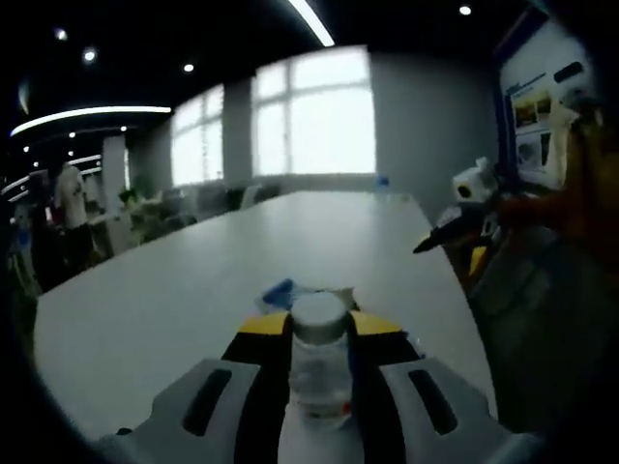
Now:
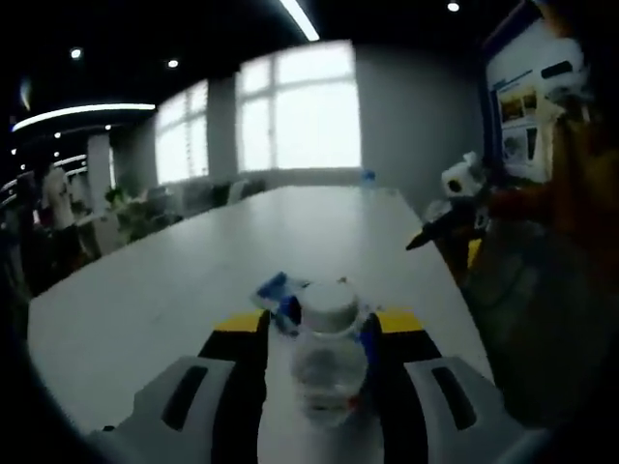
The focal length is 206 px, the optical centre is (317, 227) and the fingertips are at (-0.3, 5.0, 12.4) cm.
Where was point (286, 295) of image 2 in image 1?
[291, 302]
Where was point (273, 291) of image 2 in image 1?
[277, 298]
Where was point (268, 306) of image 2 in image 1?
[276, 311]
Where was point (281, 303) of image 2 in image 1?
[287, 309]
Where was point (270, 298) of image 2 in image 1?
[274, 304]
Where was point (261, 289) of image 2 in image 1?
[266, 295]
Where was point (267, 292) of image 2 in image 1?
[271, 298]
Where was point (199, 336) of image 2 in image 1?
[210, 339]
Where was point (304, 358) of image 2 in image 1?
[296, 368]
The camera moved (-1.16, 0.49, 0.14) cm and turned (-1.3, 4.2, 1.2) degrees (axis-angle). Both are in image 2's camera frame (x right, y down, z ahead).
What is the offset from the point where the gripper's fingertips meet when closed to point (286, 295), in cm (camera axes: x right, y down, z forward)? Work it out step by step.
In image 1: (291, 302)
Lens distortion: small
With the camera's turn undone = (291, 302) rotated by (1.3, -4.2, -1.2) degrees = (277, 298)
Shift in x = 277 - 286 = -9 px, too small to triangulate
Depth by eye ≈ 36.2 cm
Right of the camera ≈ -5.6 cm
Down from the camera ≈ 12.6 cm
Offset = (right, down, depth) - fingertips = (-5.6, 12.6, 36.2) - (-0.3, 5.0, 12.4) = (-5.3, 7.6, 23.8) cm
Between the fingers? no
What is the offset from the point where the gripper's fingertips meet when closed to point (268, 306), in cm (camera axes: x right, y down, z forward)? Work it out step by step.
In image 1: (276, 311)
Lens distortion: small
With the camera's turn undone = (276, 311) rotated by (1.3, -4.2, -1.2) degrees = (262, 308)
Shift in x = 262 - 268 = -6 px, too small to triangulate
Depth by eye ≈ 32.1 cm
Right of the camera ≈ -8.2 cm
Down from the camera ≈ 13.4 cm
Offset = (right, down, depth) - fingertips = (-8.2, 13.4, 32.1) - (-0.3, 5.0, 12.4) = (-7.9, 8.4, 19.7) cm
Between the fingers? no
